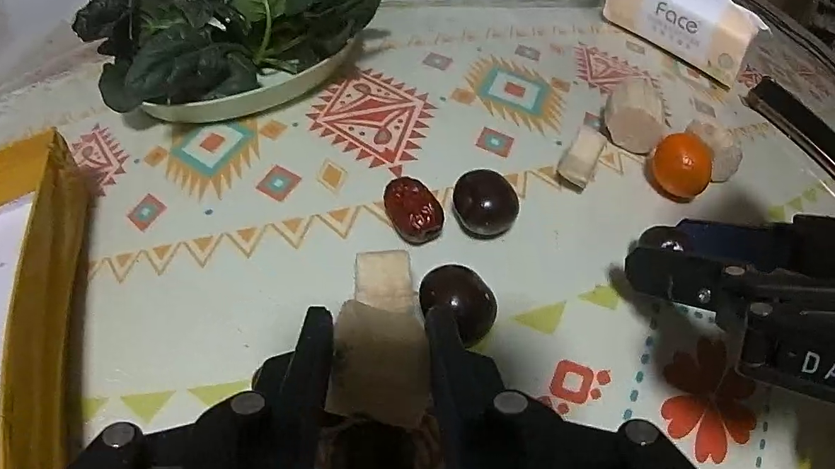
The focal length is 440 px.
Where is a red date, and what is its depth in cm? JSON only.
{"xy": [413, 209], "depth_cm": 17.3}
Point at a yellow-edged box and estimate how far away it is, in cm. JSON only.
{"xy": [50, 216], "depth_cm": 15.4}
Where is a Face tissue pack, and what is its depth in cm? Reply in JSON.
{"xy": [683, 23], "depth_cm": 27.2}
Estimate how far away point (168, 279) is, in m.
0.171
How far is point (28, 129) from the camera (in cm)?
26.2
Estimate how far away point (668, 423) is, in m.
0.120
